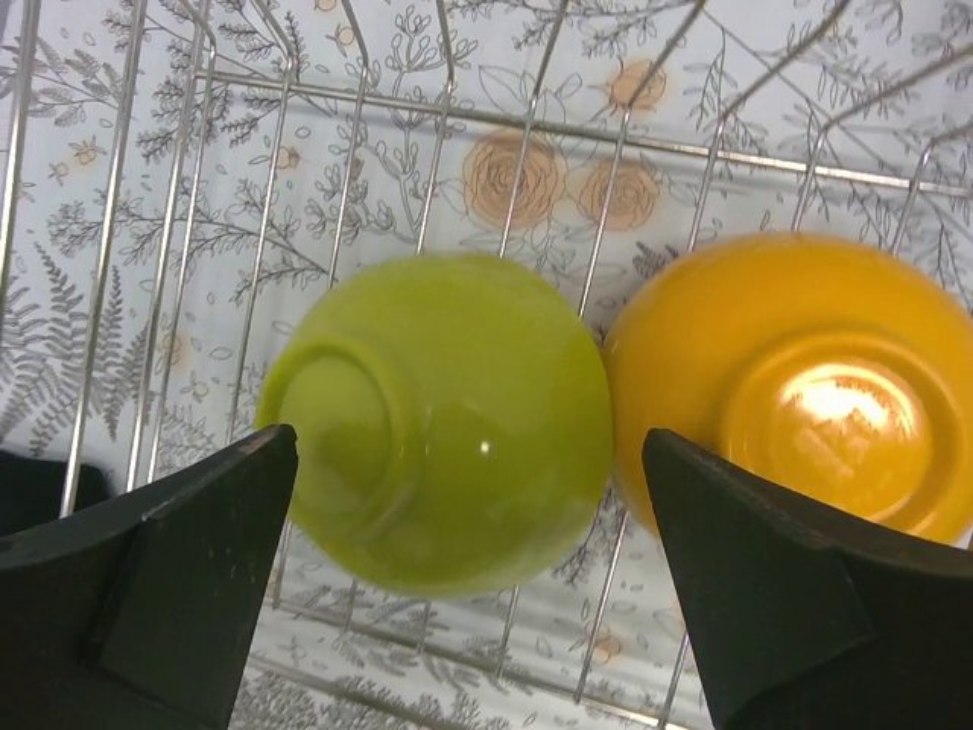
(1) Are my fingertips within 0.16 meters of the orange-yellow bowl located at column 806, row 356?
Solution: yes
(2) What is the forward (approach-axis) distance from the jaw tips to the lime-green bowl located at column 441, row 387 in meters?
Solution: 0.006 meters
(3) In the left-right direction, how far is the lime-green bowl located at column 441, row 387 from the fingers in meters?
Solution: left by 0.006 meters
